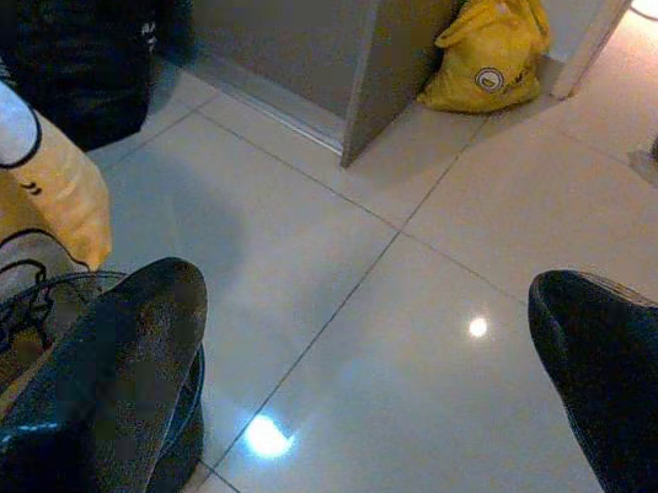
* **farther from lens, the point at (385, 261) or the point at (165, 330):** The point at (385, 261).
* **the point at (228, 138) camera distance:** 107.2 cm.
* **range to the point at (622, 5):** 109.8 cm.
